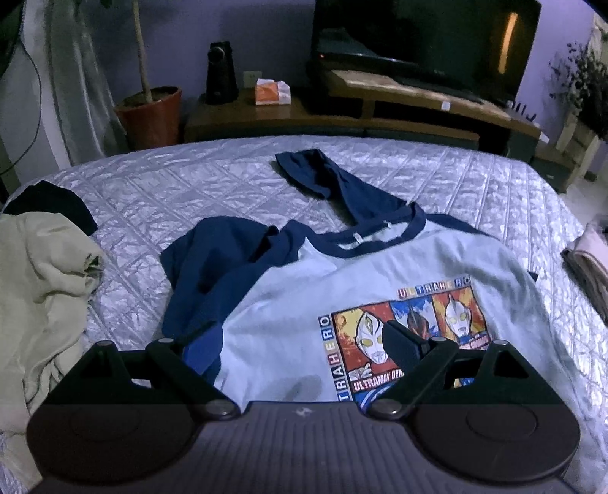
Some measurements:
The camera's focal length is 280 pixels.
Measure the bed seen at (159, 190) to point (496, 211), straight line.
Approximately 53.5 centimetres.

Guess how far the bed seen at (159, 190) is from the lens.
About 36.0 centimetres from the camera.

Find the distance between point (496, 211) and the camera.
Somewhere near 39.4 centimetres.

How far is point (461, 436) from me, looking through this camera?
Estimated at 4.4 centimetres.

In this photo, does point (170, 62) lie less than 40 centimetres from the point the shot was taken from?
No

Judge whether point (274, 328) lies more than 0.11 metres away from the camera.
Yes

